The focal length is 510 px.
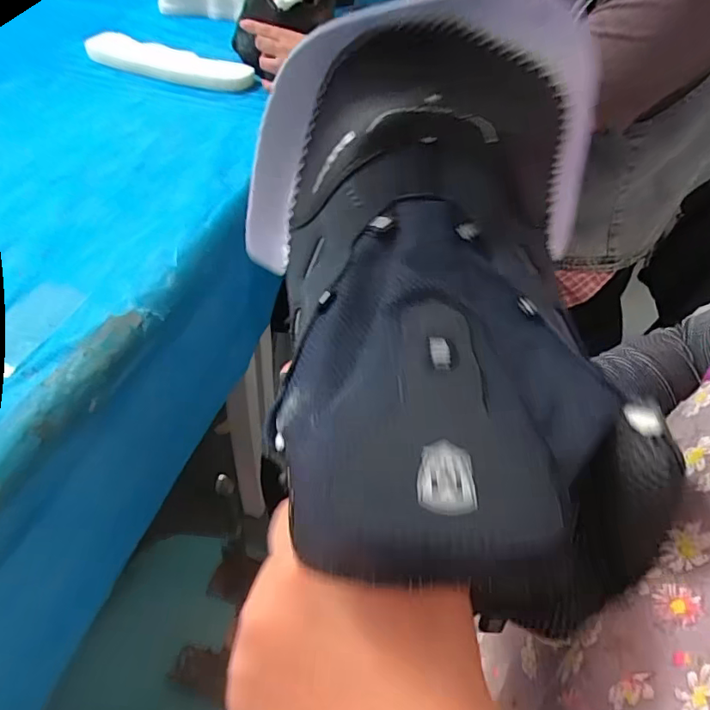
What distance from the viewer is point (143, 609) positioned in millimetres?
542

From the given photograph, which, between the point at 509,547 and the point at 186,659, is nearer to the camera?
the point at 509,547

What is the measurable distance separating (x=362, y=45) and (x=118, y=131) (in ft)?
1.57

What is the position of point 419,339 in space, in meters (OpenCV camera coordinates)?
(0.024, -0.006, 0.190)

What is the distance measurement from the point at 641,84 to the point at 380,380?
1.907 ft

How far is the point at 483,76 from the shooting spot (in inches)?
9.53

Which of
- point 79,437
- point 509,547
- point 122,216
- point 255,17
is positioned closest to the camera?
point 509,547

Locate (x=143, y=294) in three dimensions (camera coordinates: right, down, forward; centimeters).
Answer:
(-17.1, -4.9, 41.7)

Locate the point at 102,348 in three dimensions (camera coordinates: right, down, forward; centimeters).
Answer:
(-18.6, -0.5, 37.7)

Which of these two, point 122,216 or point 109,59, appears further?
point 109,59

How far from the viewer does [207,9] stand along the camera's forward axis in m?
0.90

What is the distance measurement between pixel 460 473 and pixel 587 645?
4.58 inches

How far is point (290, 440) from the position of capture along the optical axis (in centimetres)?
17.5

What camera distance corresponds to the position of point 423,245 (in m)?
0.22

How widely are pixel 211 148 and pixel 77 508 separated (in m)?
0.40

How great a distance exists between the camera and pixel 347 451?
0.535 ft

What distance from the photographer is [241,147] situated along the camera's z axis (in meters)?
0.59

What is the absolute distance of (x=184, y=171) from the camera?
54.7cm

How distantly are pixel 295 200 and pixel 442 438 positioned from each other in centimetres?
16.2

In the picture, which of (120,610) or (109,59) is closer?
(120,610)

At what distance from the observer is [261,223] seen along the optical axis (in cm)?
27.7

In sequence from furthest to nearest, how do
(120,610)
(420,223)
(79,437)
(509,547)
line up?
1. (120,610)
2. (79,437)
3. (420,223)
4. (509,547)
